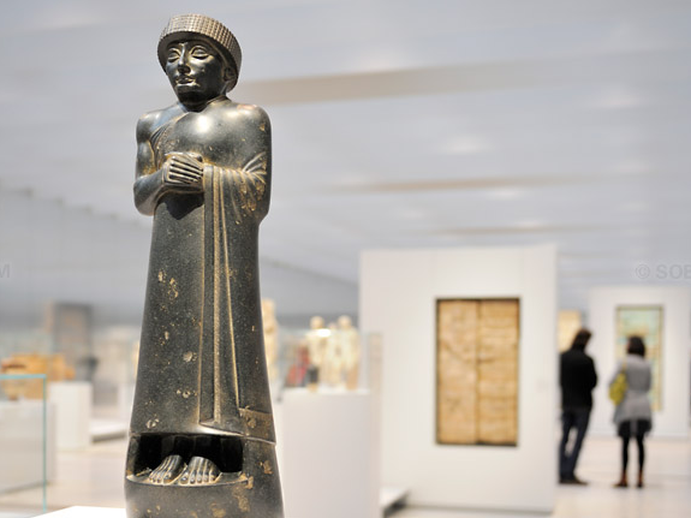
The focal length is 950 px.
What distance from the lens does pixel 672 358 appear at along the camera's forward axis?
18.4 meters

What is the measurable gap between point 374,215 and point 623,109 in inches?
341

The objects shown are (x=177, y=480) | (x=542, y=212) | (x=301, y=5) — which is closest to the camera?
(x=177, y=480)

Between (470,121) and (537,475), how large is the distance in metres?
3.91

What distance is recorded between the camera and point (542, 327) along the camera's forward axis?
384 inches

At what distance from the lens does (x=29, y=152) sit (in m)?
12.7

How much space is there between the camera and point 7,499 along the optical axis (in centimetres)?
504

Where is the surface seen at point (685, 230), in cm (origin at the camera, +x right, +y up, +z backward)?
(684, 58, -1936)

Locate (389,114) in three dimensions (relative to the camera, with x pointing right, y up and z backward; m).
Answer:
(0.48, 1.58, -10.43)

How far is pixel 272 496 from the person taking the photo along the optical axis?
9.77 feet

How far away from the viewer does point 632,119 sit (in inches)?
416

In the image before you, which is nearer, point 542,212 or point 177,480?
point 177,480

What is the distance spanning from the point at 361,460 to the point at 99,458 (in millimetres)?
6957

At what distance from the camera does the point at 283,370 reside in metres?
8.16

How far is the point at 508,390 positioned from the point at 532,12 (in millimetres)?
4252

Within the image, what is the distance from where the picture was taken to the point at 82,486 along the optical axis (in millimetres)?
10668

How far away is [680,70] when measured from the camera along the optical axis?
334 inches

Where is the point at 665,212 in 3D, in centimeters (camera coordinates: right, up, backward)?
(563, 83, -1696)

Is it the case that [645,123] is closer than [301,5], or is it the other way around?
[301,5]

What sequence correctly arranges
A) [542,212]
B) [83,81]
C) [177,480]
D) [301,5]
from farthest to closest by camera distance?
[542,212]
[83,81]
[301,5]
[177,480]

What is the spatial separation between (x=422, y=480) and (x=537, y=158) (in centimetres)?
476

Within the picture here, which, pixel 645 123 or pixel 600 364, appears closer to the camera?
pixel 645 123

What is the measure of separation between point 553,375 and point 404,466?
183 centimetres
